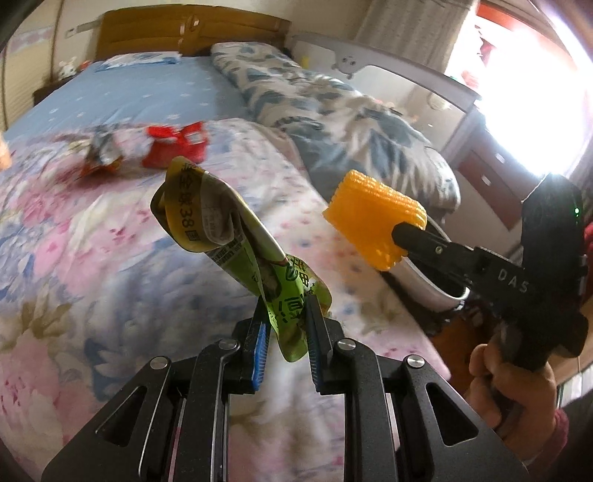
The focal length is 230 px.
Q: Point to a red foil packet.
A: (174, 147)
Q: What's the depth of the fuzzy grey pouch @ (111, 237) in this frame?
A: No fuzzy grey pouch in this image.
